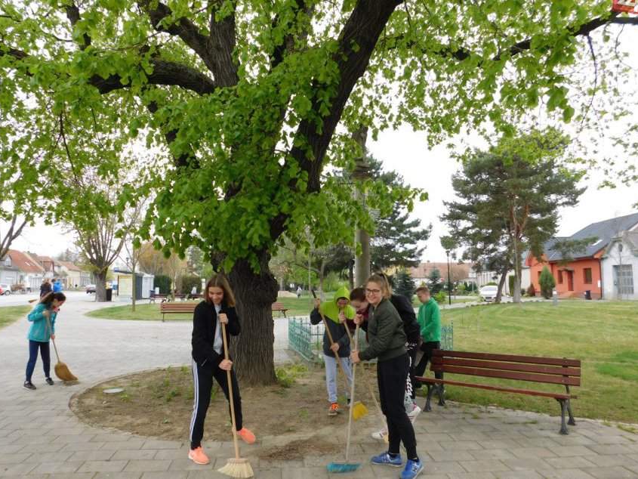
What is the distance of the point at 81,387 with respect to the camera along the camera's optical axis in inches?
270

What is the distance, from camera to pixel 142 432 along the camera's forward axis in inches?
186

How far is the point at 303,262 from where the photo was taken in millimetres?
27669

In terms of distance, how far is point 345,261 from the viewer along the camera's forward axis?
31932mm

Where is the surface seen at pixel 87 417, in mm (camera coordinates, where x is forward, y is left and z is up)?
(5279, 2917, -2235)

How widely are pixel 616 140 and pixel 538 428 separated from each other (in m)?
7.85

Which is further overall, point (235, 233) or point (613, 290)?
point (613, 290)

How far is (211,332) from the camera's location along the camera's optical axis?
169 inches

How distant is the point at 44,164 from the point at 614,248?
37.8m

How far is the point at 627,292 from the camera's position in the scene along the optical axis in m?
32.2

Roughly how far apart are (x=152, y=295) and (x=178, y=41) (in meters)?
25.0

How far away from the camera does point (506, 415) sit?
544 cm

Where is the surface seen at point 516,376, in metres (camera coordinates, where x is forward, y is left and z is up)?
(5.20, -2.35, -1.64)

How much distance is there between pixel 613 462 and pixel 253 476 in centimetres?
329

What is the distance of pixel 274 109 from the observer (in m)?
5.18

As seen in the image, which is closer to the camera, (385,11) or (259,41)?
(385,11)

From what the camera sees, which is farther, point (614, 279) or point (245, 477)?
point (614, 279)

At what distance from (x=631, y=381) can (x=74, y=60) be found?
9.46m

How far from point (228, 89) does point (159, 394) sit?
175 inches

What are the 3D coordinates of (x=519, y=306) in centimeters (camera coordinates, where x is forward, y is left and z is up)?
(2390, -1100, -367)

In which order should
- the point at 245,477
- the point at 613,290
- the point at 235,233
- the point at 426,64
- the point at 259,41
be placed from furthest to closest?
the point at 613,290, the point at 426,64, the point at 259,41, the point at 235,233, the point at 245,477

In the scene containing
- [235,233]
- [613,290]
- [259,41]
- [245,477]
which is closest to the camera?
[245,477]

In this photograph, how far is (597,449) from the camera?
14.2 feet
